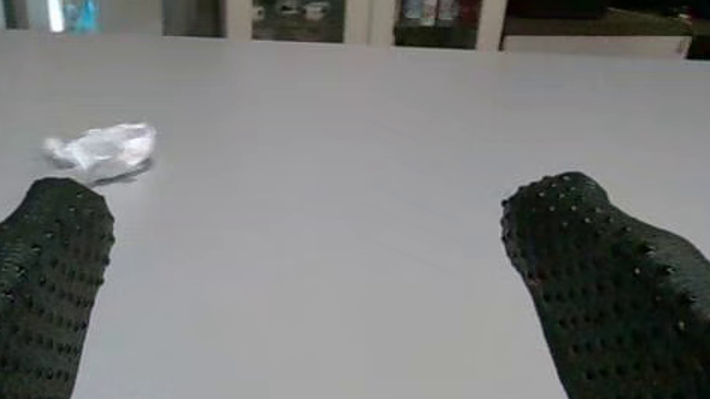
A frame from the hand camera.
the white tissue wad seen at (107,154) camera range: 36.9 cm
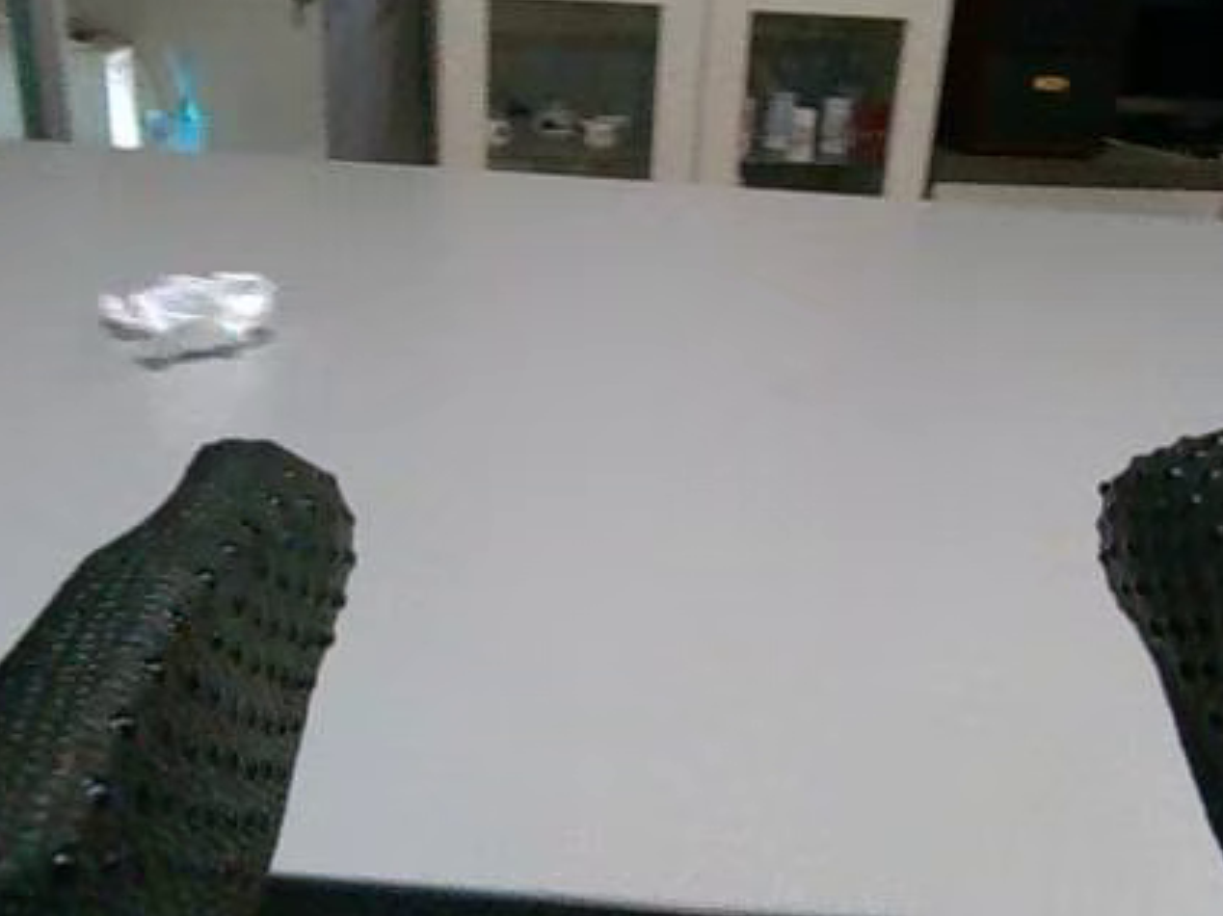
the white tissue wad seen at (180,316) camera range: 45.9 cm
